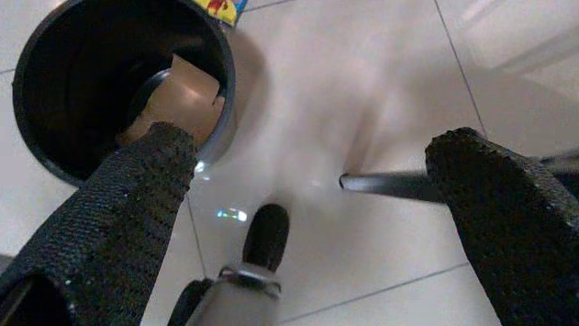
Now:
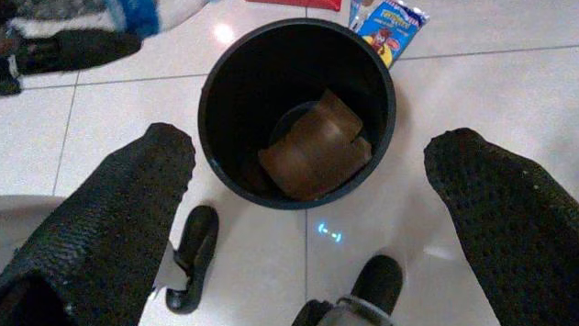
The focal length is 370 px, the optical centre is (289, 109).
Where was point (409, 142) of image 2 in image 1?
[269, 90]
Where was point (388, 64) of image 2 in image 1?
[233, 18]
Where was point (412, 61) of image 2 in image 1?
[257, 10]
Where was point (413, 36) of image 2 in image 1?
out of view
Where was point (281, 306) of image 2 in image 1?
[179, 281]
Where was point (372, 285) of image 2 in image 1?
[260, 232]
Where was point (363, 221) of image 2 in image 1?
[241, 177]
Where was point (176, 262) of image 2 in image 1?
hidden
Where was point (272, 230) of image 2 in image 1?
hidden
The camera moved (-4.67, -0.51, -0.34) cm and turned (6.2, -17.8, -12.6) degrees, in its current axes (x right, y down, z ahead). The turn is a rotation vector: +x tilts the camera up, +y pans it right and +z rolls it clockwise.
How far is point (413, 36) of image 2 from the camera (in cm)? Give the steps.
Match in image 1: out of view, so can't triangulate
Estimated depth ≈ 72.6 cm
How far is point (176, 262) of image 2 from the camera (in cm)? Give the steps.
Match in image 1: hidden, so can't triangulate
Estimated depth ≈ 61.2 cm
